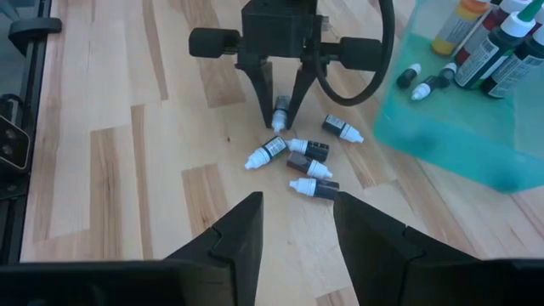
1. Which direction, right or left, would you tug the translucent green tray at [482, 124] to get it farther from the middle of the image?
right
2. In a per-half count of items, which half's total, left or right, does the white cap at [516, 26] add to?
right
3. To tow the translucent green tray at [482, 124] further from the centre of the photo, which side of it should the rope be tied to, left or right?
right
